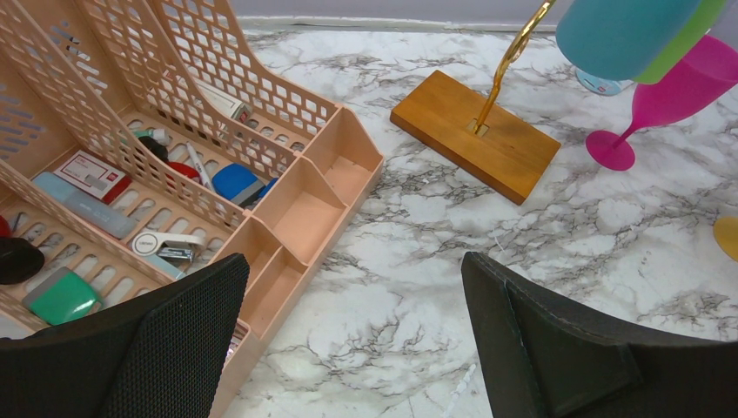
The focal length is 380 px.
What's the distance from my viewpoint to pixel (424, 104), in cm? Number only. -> 52.6
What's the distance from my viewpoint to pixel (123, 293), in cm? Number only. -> 37.3
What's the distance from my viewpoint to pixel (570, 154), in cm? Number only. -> 54.1
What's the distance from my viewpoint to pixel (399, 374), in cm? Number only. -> 36.9
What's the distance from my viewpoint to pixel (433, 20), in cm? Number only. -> 66.5
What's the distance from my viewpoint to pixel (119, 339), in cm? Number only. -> 7.3
